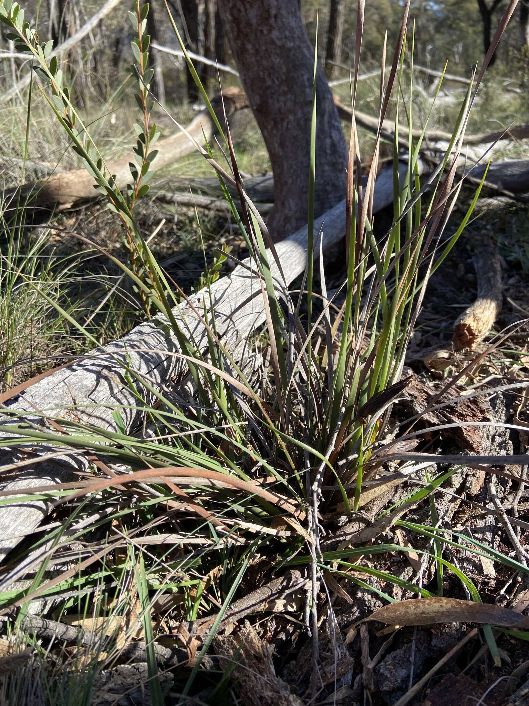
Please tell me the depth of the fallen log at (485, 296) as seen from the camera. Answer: 1.69 m
